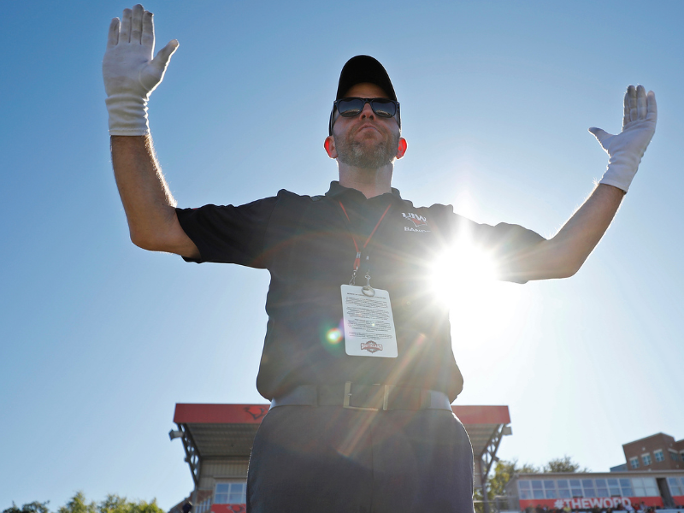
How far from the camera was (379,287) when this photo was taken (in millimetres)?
1876

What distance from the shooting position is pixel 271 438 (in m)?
1.58

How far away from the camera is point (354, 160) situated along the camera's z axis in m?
2.40

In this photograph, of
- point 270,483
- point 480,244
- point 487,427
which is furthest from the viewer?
point 487,427

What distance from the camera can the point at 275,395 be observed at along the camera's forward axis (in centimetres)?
170

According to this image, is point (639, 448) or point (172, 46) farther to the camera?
point (639, 448)

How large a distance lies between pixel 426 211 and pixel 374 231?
1.08 ft

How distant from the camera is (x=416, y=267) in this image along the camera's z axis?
6.58ft

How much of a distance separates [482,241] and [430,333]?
2.04 feet

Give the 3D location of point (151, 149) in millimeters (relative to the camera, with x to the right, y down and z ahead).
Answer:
(-636, -362, 1965)

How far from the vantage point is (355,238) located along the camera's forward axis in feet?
6.56

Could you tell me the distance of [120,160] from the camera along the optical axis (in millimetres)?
1874

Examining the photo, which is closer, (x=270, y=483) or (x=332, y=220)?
(x=270, y=483)

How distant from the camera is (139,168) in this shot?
1.88 m

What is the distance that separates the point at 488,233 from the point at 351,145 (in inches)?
27.3

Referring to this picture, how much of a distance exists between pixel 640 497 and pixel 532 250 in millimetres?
47906

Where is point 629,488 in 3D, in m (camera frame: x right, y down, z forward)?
(22.22, 17.98, 41.22)

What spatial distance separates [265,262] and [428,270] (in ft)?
1.94

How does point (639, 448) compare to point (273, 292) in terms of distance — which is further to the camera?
point (639, 448)

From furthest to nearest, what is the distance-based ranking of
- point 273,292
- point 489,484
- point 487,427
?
point 489,484, point 487,427, point 273,292

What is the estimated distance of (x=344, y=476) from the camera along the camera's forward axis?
5.00 feet

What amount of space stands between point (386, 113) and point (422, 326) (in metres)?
1.08

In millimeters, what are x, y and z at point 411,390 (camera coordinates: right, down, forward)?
(214, 408, 1688)
